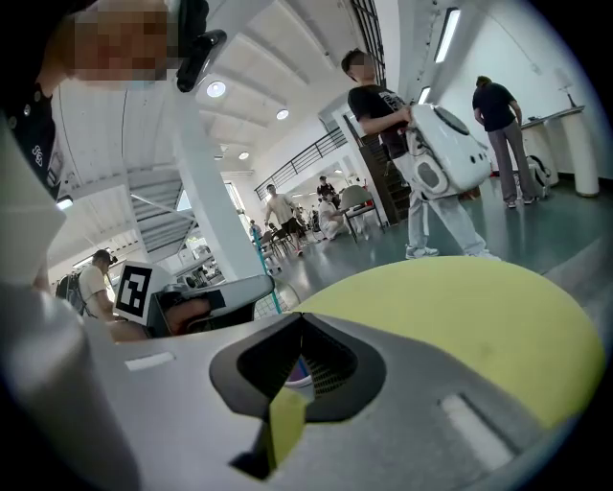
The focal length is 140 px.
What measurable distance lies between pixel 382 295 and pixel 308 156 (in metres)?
6.837

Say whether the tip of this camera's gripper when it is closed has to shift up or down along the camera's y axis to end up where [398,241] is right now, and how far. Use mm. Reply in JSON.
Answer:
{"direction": "up", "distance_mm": 74}

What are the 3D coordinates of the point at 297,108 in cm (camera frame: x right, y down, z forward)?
(-37.8, -594.0, 509.6)

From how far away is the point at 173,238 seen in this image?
137.3cm

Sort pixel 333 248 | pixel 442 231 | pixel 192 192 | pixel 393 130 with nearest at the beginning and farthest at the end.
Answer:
pixel 393 130
pixel 192 192
pixel 442 231
pixel 333 248

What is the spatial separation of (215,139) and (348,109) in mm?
6034

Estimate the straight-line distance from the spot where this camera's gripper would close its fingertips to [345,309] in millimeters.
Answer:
253

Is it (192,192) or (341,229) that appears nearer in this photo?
(192,192)

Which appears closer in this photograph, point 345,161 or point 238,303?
point 238,303

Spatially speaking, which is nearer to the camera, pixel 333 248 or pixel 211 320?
pixel 211 320

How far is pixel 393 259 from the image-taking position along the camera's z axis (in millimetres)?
1223

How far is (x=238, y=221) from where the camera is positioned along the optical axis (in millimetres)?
1031

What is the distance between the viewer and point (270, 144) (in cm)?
653.7

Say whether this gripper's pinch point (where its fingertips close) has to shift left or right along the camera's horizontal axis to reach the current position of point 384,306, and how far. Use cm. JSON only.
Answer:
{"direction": "right", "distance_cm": 16.9}

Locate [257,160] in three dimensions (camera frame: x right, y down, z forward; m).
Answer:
(-2.711, -4.583, 7.258)

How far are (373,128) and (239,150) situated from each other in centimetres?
803.7

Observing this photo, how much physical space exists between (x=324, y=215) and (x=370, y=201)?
983mm

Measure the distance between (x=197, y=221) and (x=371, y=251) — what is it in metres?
1.720

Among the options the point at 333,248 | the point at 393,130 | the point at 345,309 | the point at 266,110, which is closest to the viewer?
the point at 345,309

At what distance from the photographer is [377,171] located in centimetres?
190.6

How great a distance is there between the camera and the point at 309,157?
591.0 centimetres

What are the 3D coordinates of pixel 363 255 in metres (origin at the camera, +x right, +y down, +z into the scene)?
(0.657, 0.143, 1.597)

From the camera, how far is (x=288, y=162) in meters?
6.338

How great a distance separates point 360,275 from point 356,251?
148.0 cm

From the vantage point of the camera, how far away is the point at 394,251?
1332 millimetres

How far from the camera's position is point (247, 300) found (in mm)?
143

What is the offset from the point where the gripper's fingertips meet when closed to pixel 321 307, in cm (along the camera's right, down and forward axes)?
(4.7, 11.4, 25.2)
